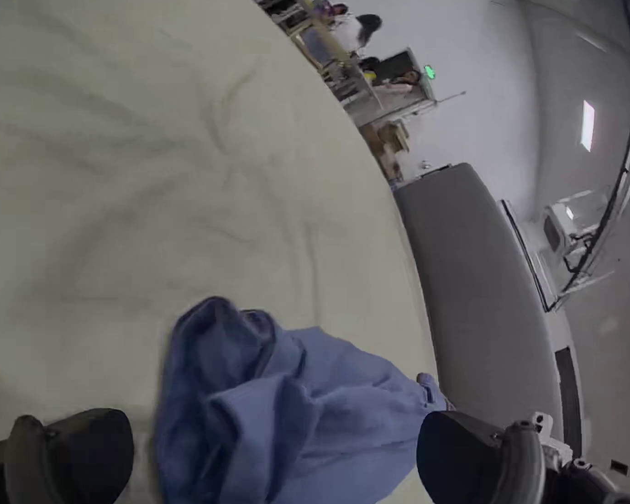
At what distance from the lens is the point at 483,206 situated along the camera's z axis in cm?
110.5

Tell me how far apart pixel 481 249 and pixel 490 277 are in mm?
142

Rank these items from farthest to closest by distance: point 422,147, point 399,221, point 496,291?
point 422,147, point 399,221, point 496,291

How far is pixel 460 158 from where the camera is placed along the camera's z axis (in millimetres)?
6802

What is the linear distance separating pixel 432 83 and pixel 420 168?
2646mm

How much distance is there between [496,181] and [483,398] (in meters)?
9.219

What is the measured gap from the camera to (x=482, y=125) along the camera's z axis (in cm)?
577.1

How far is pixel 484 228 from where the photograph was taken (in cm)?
105.2

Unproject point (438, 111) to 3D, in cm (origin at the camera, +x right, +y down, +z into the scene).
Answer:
(316.6, -359.6, 558.8)

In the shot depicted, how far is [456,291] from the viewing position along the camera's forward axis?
99.1cm

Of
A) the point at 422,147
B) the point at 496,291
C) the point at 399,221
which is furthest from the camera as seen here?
the point at 422,147

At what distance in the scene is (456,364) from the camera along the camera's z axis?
847mm

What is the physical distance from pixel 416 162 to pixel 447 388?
731.7 cm

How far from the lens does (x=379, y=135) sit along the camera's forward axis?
572.3 cm

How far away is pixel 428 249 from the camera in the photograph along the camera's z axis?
45.79 inches

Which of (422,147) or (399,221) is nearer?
(399,221)

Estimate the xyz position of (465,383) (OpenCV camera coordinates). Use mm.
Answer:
(581, 461, 788)

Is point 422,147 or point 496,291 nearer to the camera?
point 496,291

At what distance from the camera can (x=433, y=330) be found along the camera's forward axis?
0.964 meters

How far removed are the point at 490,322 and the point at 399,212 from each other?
681mm

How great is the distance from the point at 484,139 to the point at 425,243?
739.1 centimetres

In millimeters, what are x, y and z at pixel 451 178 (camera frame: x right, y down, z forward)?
(749, -417, 1284)
